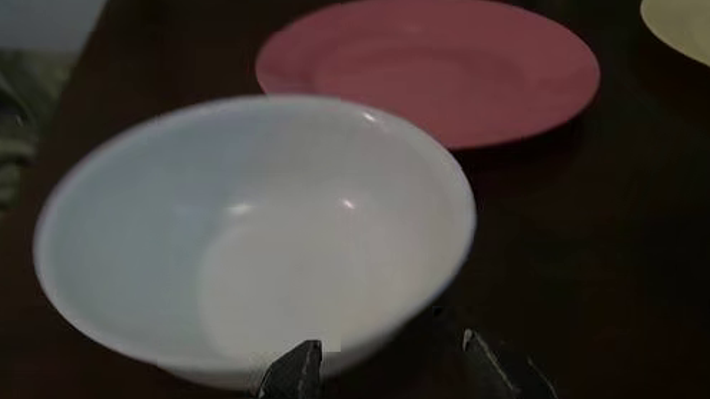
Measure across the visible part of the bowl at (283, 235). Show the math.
Actual size ≈ 15.3 cm
Edges: (39, 277), (473, 203)
Size in the image = √((473 - 39)² + (277 - 203)²) = 440 px
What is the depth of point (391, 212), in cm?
25.1
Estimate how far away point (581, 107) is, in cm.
31.8
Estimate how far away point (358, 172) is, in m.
0.261
